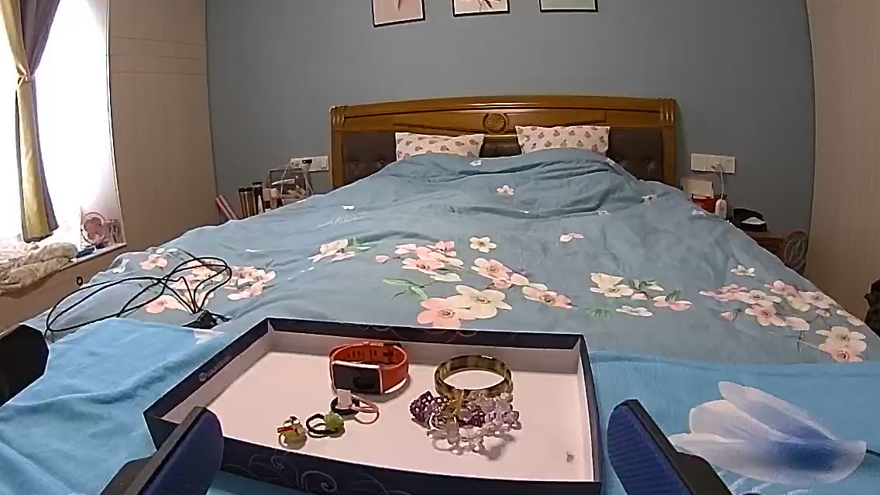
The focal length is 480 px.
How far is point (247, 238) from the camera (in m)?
1.31
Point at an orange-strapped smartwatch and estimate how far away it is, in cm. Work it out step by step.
Pixel: (372, 369)
Endpoints: (330, 368), (408, 368)
Apparent span = 408 − 330 = 78 px
Actual span ≈ 6.3 cm
Distance = focal length × actual span / apparent span = 480 × 6.3 / 78 = 38.8 cm
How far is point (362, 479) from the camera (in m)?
0.25
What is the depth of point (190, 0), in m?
2.45
